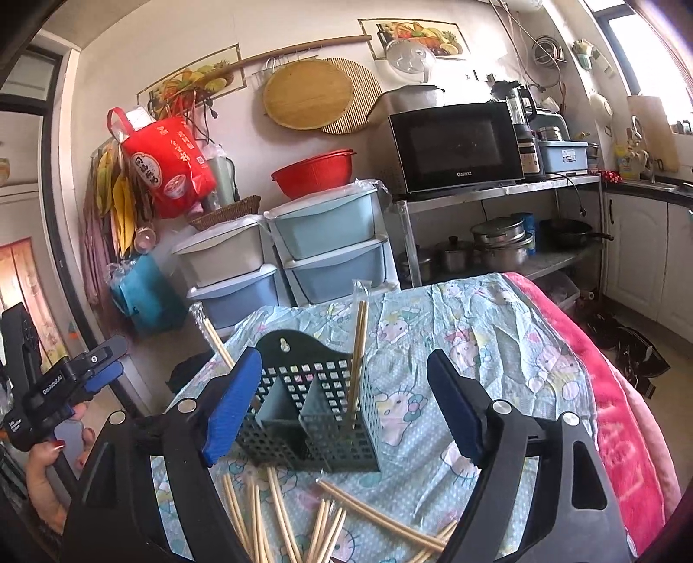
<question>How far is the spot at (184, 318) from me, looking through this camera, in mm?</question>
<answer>1113 millimeters.</answer>
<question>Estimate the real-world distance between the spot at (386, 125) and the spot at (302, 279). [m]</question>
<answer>0.562 meters.</answer>
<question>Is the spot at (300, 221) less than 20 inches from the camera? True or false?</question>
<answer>False.</answer>
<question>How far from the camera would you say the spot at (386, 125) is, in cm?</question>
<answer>72.1 centimeters.</answer>
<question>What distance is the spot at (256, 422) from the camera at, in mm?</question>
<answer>233 millimeters.</answer>
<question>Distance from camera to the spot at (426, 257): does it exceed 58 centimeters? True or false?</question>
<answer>True.</answer>
